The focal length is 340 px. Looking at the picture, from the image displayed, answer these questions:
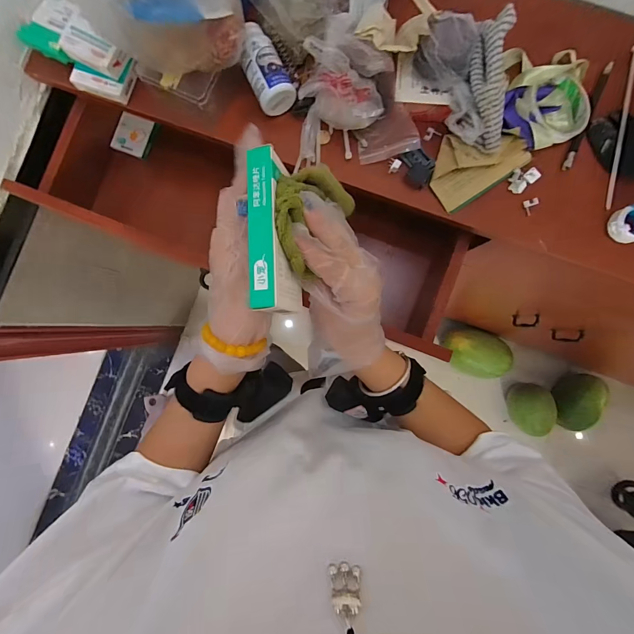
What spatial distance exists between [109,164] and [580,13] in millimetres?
784

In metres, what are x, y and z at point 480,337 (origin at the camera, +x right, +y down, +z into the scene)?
(0.622, 0.074, 1.316)

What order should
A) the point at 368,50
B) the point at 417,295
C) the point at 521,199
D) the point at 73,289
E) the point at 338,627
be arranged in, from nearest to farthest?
the point at 338,627, the point at 368,50, the point at 521,199, the point at 417,295, the point at 73,289

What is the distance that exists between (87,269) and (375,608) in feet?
2.623

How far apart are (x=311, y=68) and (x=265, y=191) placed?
13.71 inches

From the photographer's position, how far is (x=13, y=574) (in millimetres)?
200

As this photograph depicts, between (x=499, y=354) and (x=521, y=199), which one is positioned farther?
(x=499, y=354)

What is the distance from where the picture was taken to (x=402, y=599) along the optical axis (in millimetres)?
186

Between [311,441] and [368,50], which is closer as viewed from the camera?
[311,441]

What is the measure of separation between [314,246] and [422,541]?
205 mm

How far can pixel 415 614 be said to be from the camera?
0.179 meters

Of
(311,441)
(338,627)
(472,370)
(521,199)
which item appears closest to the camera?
(338,627)

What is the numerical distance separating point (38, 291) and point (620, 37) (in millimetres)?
1014

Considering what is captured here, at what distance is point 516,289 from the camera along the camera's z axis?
1156 millimetres

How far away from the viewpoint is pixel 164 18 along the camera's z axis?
1.046 feet

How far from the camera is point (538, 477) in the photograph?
1.020 ft

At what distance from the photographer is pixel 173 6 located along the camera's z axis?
1.054 ft

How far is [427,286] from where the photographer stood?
2.020ft

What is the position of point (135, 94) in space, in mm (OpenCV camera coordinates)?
(-260, -321, 463)

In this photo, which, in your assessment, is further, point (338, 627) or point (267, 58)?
point (267, 58)

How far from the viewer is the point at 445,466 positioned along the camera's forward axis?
0.302 m

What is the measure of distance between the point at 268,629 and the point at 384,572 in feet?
0.231

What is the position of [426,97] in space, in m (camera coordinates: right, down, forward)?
(0.140, -0.284, 0.430)
